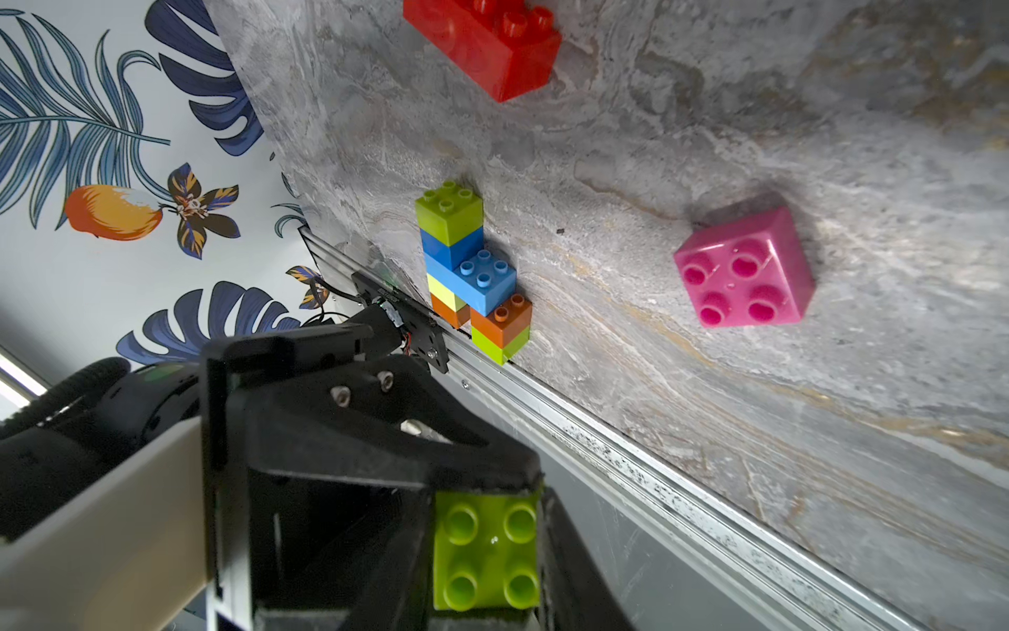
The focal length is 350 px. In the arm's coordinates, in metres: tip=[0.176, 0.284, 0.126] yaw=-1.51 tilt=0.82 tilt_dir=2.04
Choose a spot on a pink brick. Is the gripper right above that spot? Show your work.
Pink brick: at (745, 267)
Spot straight below the gripper: (683, 287)
Gap right in the picture ~ 0.018 m
Gap up in the picture ~ 0.031 m
Picture right, in the arm's axes = (cos(yaw), sin(yaw)) = (cos(-1.51), sin(-1.51)) = (0.061, -0.998)
Picture up, in the arm's axes = (-sin(yaw), cos(yaw)) = (0.998, 0.061)
Move = gap right * picture right + gap up * picture up = 0.018 * (0.061, -0.998) + 0.031 * (0.998, 0.061) = (0.032, -0.016) m
Target = tip + move = (0.176, 0.284) + (0.032, -0.016) = (0.208, 0.268) m
Length of the move = sqrt(0.032**2 + (-0.016)**2) = 0.036 m
Lined up (within 0.02 m)? 0.036 >= 0.02, so no
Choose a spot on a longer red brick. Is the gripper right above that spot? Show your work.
Longer red brick: at (486, 38)
Spot straight below the gripper: (683, 287)
Gap right in the picture ~ -0.090 m
Gap up in the picture ~ 0.080 m
Picture right, in the arm's axes = (cos(yaw), sin(yaw)) = (cos(-1.51), sin(-1.51)) = (0.061, -0.998)
Picture up, in the arm's axes = (-sin(yaw), cos(yaw)) = (0.998, 0.061)
Move = gap right * picture right + gap up * picture up = -0.090 * (0.061, -0.998) + 0.080 * (0.998, 0.061) = (0.074, 0.095) m
Target = tip + move = (0.176, 0.284) + (0.074, 0.095) = (0.250, 0.379) m
Length of the move = sqrt(0.074**2 + 0.095**2) = 0.120 m
Lined up (within 0.02 m)? 0.120 >= 0.02, so no
